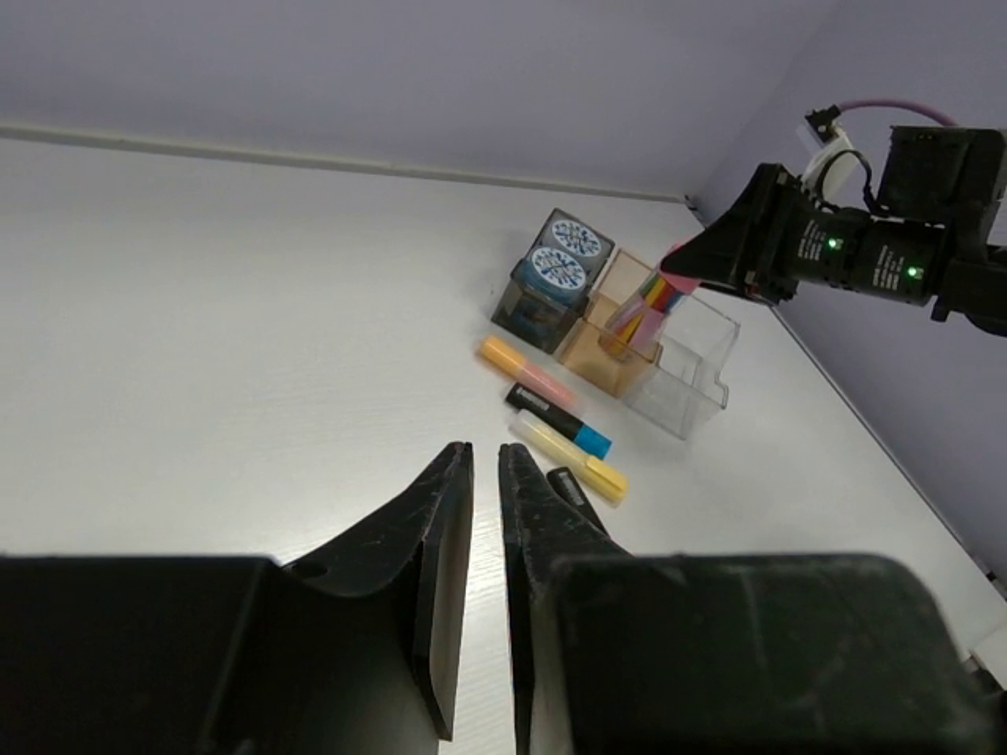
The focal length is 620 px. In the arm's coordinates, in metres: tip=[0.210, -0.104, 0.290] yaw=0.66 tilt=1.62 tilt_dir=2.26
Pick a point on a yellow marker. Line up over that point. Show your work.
Yellow marker: at (529, 428)
Spot straight below the gripper: (308, 730)
Gap right in the image ≈ 0.137 m
Gap up in the image ≈ 0.250 m
Image right, in the arm's axes = (cos(yaw), sin(yaw)) = (cos(0.66), sin(0.66)) = (0.790, 0.613)
Image up, in the arm's axes = (-sin(yaw), cos(yaw)) = (-0.613, 0.790)
Move = gap right × image right + gap up × image up = 0.137 × (0.790, 0.613) + 0.250 × (-0.613, 0.790) = (-0.045, 0.281) m
Goal = tip + move = (0.210, -0.104) + (-0.045, 0.281) = (0.165, 0.177) m
Distance to move = √((-0.045)² + 0.281²) = 0.285 m
Lined up before moving (within 0.02 m)? 0.285 ≥ 0.02, so no
